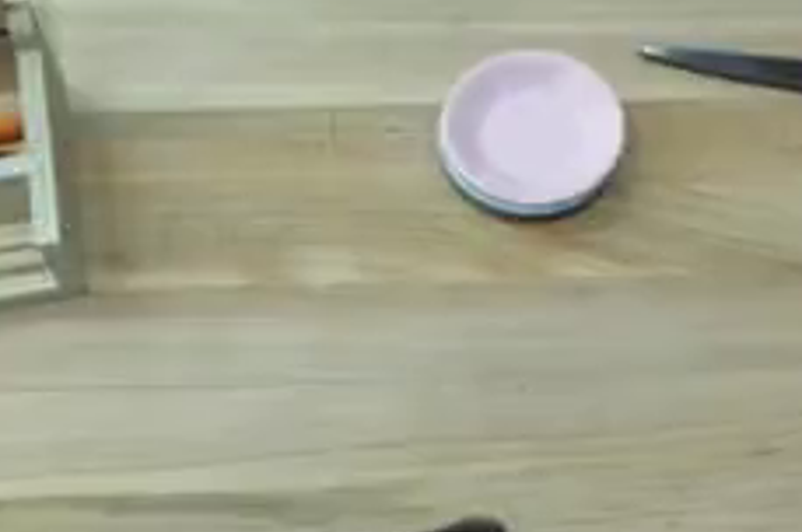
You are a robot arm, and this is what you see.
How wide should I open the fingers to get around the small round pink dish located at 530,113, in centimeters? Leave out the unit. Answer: 8.1
